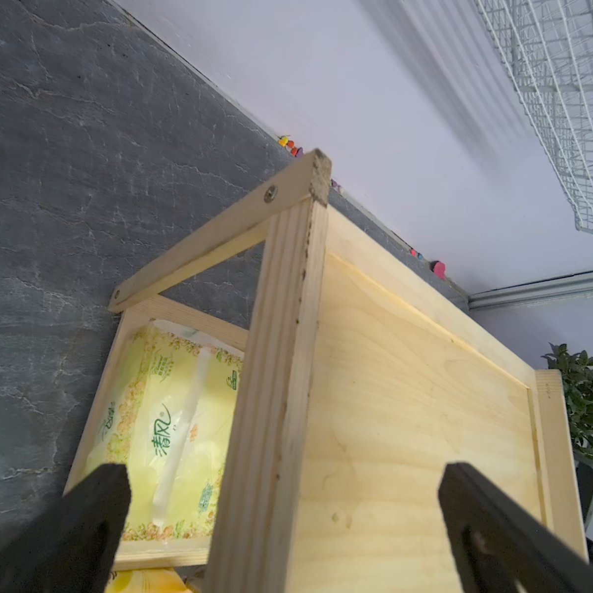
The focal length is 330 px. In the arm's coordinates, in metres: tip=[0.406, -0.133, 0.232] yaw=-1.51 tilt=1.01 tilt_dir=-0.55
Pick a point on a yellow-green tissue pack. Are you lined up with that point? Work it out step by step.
Yellow-green tissue pack: pixel (163, 431)
Where the gripper would land if lowered straight down: (112, 440)
Offset right in the picture ≈ 0.032 m
Offset up in the picture ≈ 0.004 m
Picture right, in the arm's axes = (cos(yaw), sin(yaw)) = (cos(-1.51), sin(-1.51)) = (0.061, -0.998)
Picture up, in the arm's axes = (-sin(yaw), cos(yaw)) = (0.998, 0.061)
Move = offset right · picture right + offset up · picture up = 0.032 · (0.061, -0.998) + 0.004 · (0.998, 0.061) = (0.006, -0.032) m
Goal = tip + move = (0.406, -0.133) + (0.006, -0.032) = (0.412, -0.165) m
Length of the move = √(0.006² + (-0.032)²) = 0.033 m
Lined up (within 0.02 m)? 0.033 ≥ 0.02, so no
